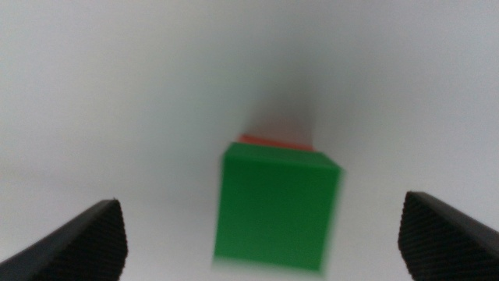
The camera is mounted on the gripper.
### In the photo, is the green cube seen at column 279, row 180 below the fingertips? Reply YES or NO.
NO

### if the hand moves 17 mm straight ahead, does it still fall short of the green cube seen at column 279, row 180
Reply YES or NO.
YES

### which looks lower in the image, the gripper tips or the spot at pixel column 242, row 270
the spot at pixel column 242, row 270

